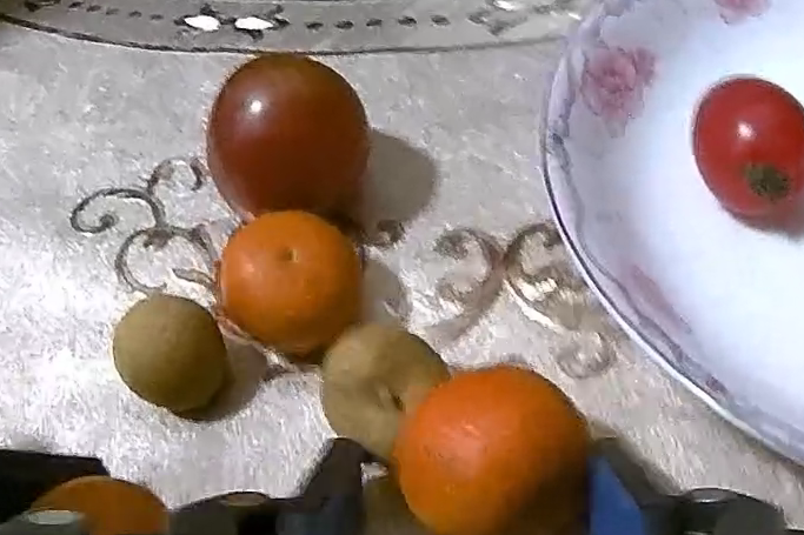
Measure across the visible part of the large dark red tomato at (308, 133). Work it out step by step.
Real size ≈ 3.8 cm
Edge pixels: (207, 135), (368, 133)
Apparent size = √((368 − 207)² + (135 − 133)²) = 161 px
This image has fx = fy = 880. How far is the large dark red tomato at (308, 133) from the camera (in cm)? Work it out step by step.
Distance from the camera = focal length × real size / apparent size = 880 × 3.8 / 161 = 20.8 cm
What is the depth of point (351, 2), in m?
0.276
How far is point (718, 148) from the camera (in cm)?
18.5
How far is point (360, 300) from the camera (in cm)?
18.9
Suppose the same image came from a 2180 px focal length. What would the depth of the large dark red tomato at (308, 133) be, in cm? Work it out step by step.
Distance from the camera = focal length × real size / apparent size = 2180 × 3.8 / 161 = 51.5 cm
